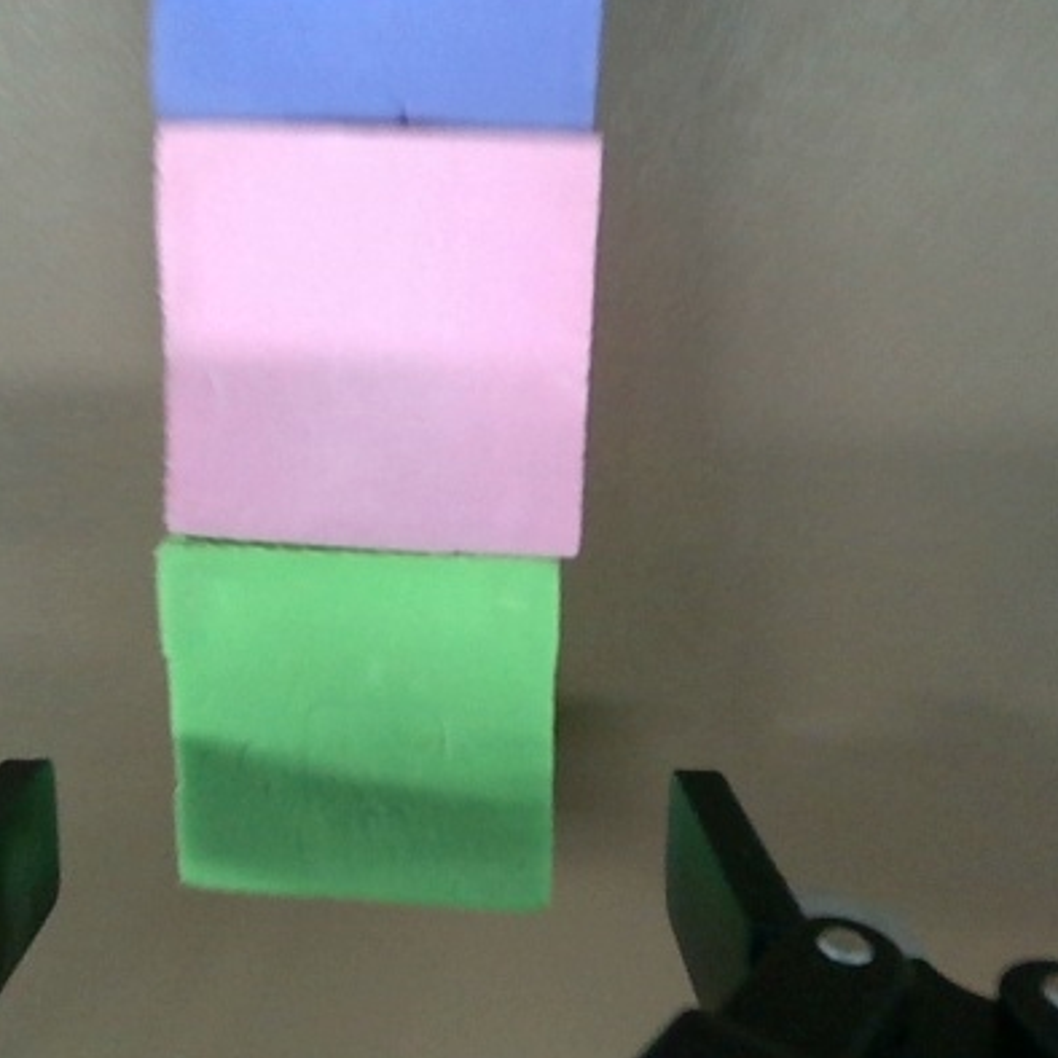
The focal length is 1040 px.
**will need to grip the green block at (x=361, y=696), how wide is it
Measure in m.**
0.058

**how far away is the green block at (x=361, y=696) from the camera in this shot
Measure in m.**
0.154

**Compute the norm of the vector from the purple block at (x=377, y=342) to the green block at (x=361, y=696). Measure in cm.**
5.3

